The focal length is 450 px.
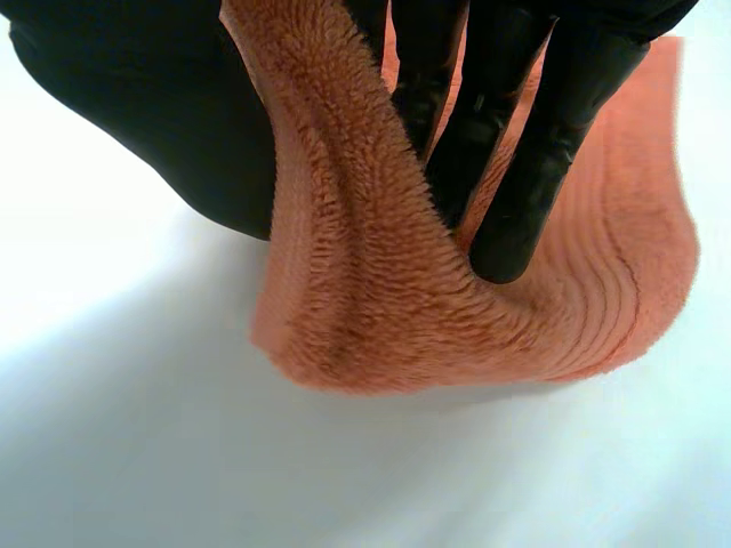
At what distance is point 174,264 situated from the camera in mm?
225

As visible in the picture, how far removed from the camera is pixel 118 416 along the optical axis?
197mm

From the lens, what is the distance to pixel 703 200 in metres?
0.305

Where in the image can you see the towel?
(377,297)

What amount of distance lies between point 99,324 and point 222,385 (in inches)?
2.54

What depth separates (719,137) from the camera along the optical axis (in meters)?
0.332

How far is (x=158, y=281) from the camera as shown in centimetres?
22.1

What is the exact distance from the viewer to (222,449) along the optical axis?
19.8 cm

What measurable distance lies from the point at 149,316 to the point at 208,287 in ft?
0.100

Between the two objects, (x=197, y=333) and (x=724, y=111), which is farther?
(x=724, y=111)

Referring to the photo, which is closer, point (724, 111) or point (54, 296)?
point (54, 296)

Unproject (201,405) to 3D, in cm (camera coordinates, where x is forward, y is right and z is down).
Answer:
(20.3, -7.2, 6.1)

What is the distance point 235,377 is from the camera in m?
0.209

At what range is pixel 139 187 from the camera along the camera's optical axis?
0.787 ft

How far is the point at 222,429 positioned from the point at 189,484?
25mm

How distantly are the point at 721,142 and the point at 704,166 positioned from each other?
0.113 ft

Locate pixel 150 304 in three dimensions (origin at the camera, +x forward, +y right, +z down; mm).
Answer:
(216, -102, 16)
